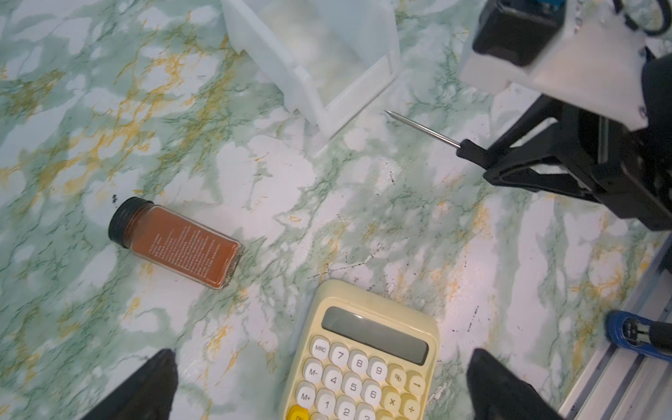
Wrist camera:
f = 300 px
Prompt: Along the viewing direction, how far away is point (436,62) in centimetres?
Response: 37.8

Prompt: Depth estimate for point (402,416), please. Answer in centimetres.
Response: 28.8

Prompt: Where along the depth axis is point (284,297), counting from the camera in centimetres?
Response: 29.9

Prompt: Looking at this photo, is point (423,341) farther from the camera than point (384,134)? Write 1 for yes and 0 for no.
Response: 0

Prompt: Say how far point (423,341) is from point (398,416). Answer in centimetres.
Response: 6.6

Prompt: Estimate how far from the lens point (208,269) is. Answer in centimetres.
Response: 24.7

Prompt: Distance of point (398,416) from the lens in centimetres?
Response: 28.7

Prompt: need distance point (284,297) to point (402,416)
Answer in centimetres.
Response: 14.7

